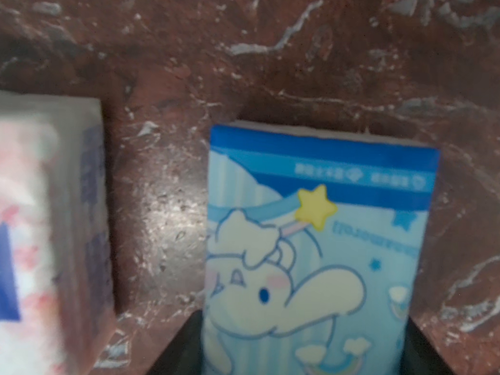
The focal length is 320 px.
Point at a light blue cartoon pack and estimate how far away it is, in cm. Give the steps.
Position in the image: (319, 200)
Edge pixels: (205, 277), (411, 287)
Apparent size = sqrt((411 - 205)**2 + (287 - 277)**2) = 206 px
Real size ~ 4.6 cm
Distance from the camera = focal length * real size / apparent size = 320 * 4.6 / 206 = 7.1 cm
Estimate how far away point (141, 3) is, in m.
0.09
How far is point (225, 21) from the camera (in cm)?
9.2
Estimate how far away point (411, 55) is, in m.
0.09
